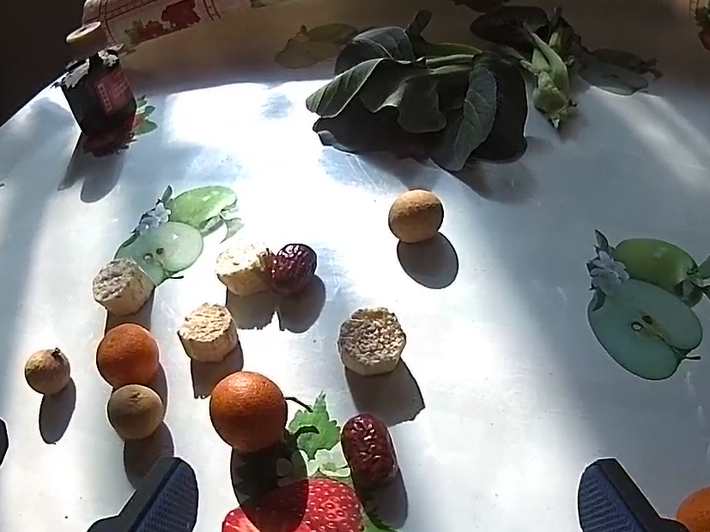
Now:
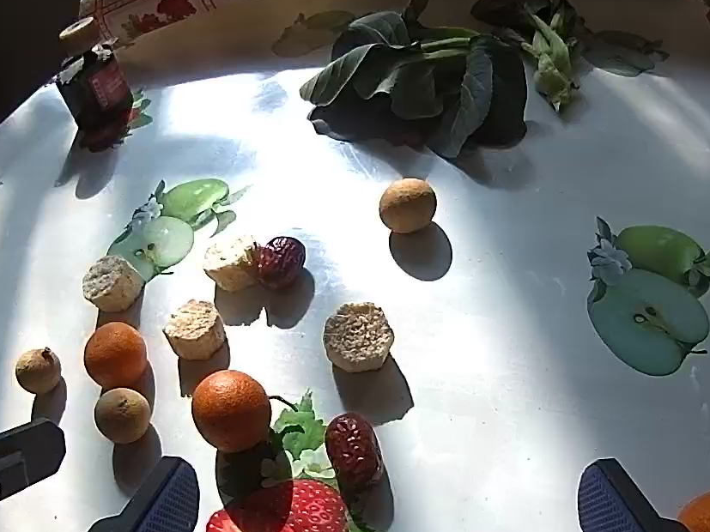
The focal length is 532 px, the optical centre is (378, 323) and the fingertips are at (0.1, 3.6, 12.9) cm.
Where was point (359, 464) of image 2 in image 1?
[376, 462]
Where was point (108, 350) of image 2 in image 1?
[122, 351]
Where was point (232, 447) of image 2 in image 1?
[248, 446]
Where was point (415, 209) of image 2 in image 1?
[423, 220]
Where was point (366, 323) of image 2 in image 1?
[379, 328]
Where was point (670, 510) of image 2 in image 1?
[668, 508]
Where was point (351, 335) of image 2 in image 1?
[365, 338]
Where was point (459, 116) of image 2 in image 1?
[463, 130]
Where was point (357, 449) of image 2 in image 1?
[374, 447]
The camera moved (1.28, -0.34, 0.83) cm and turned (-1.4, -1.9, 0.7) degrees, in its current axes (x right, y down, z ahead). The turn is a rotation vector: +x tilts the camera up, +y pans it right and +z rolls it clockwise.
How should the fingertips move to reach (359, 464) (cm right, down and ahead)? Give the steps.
In image 1: (376, 462)
Lens distortion: small
Without the rotation = (376, 462) rotated by (1.4, 1.9, -0.7) degrees = (395, 448)
Disparity in x = 395 - 359 = 36 px
Pixels from centre = 395 - 378 = 17 px
Depth = (focal length * move right - pixels from centre * move ahead) / disparity = (532 * 1.28 - 17 * 0.83) / 36 = (680.96 - 14.11) / 36 = 666.85 / 36 = 18.5 cm
Right of the camera = (x - centre x) * depth / focal length = (359 - 378) * 18.5 / 532 = -0.7 cm
Down from the camera = (y - centre y) * depth / focal length = (464 - 323) * 18.5 / 532 = 4.9 cm
From the fingertips = (right, down, depth) - fingertips = (-0.7, 4.9, 18.5) - (0.1, 3.6, 12.9) = (-0.8, 1.3, 5.6) cm
If I closed now, would that point be between the fingertips? no
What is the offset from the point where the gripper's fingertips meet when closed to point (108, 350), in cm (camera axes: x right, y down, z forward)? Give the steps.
In image 1: (122, 351)
Lens distortion: too large to triangulate
Depth ~ 21.7 cm
Right of the camera ~ -12.2 cm
Down from the camera ~ 1.2 cm
From the fingertips = (right, down, depth) - fingertips = (-12.2, 1.2, 21.7) - (0.1, 3.6, 12.9) = (-12.3, -2.4, 8.8) cm
If I closed now, would that point be between the fingertips? no
